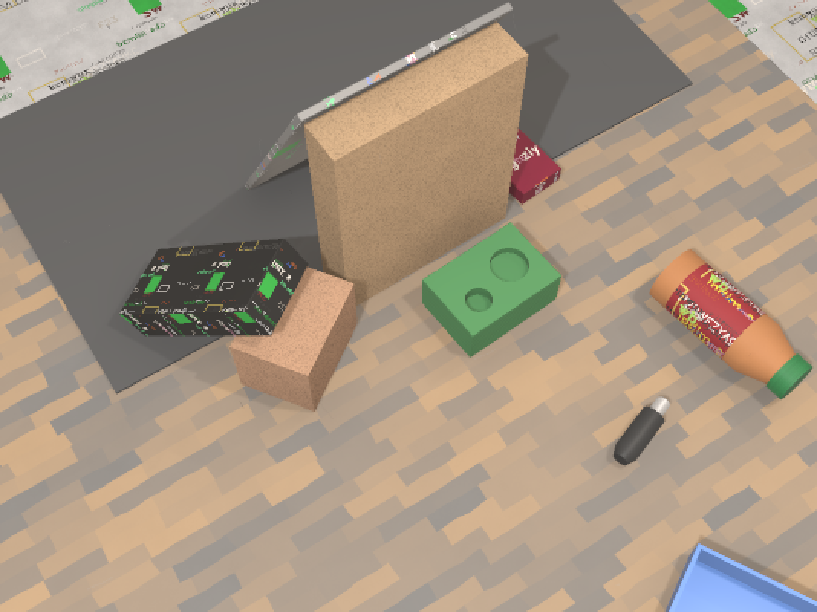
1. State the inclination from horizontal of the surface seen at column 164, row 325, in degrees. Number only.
90
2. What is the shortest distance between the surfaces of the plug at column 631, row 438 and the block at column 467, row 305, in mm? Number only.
102
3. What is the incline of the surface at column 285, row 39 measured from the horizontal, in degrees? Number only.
0
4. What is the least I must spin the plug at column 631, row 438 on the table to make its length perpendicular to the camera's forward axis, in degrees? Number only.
52
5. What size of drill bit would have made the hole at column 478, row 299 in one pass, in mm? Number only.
19
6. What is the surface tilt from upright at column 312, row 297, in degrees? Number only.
90
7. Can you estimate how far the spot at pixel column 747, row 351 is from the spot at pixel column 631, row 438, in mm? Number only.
97
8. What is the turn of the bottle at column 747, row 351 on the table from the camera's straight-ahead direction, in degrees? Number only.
41
